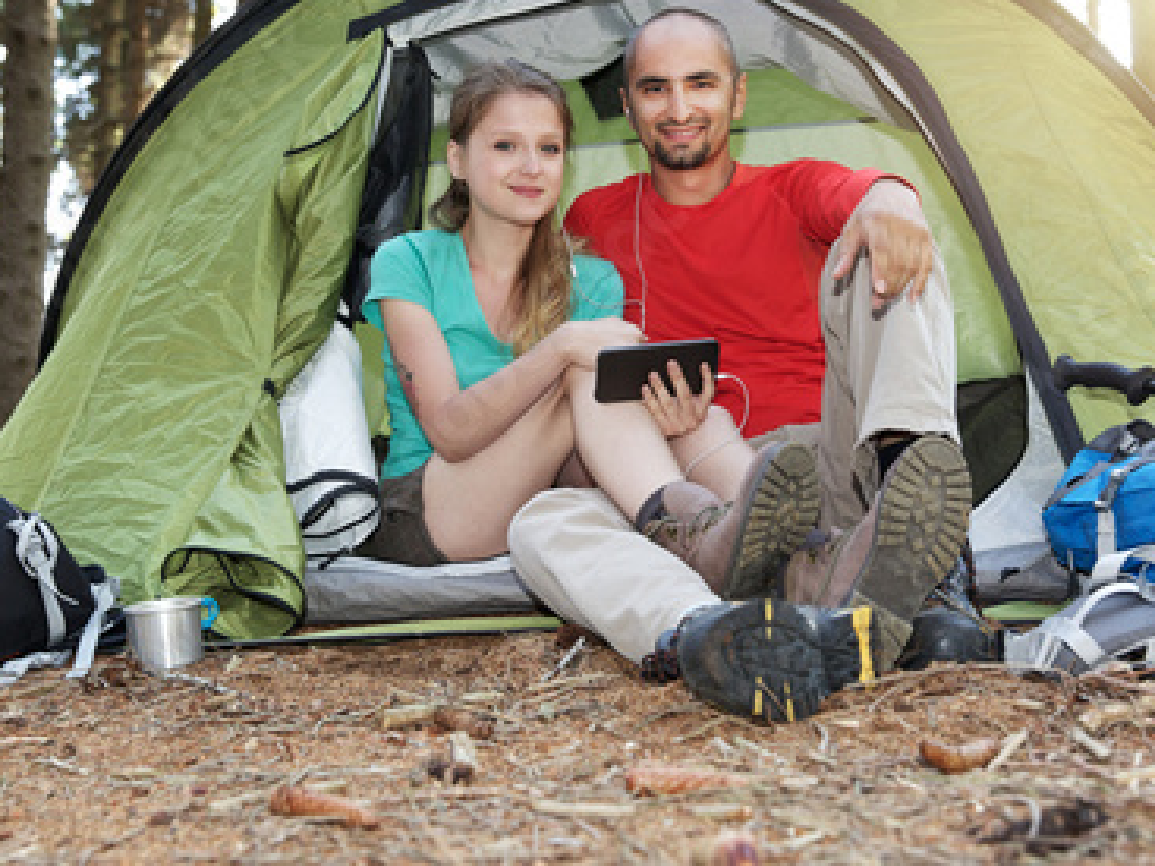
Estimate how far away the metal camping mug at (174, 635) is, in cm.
211.1
